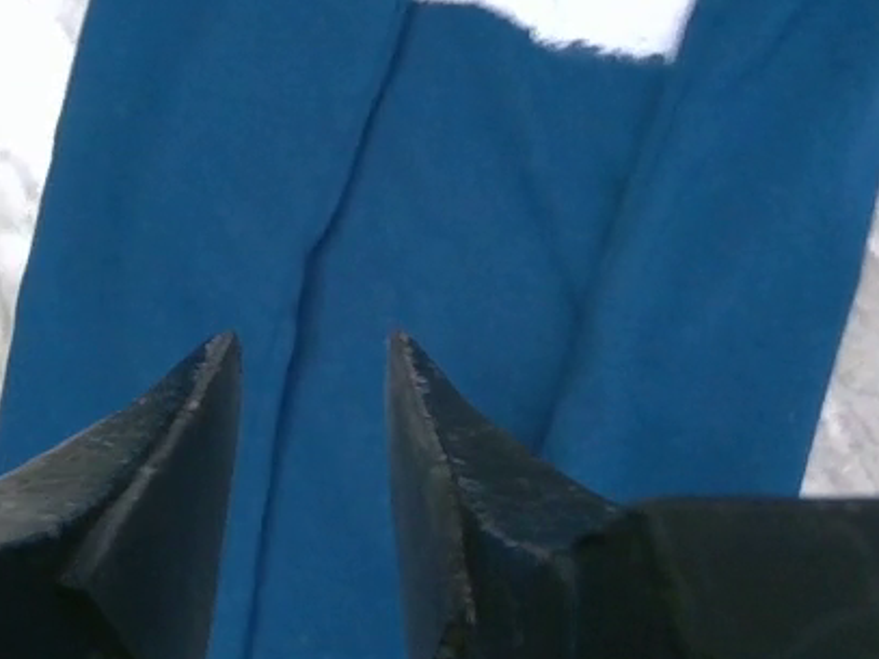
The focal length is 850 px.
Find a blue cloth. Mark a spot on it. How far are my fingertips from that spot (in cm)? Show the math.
Where the fingertips would meet: at (308, 356), depth ≈ 14.9 cm
Blue cloth: at (314, 158), depth ≈ 25.5 cm
Ahead = object depth - fingertip depth = 25.5 - 14.9 = 10.6 cm
Right of the fingertips ≈ -0.2 cm
Down from the fingertips ≈ -4.6 cm
Straight-line distance = sqrt(ahead^2 + right^2 + down^2) = sqrt(10.6^2 + (-0.2)^2 + (-4.6)^2) = 11.6 cm
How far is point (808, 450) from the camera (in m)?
0.259
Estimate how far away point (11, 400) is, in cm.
26.8
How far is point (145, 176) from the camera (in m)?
0.258
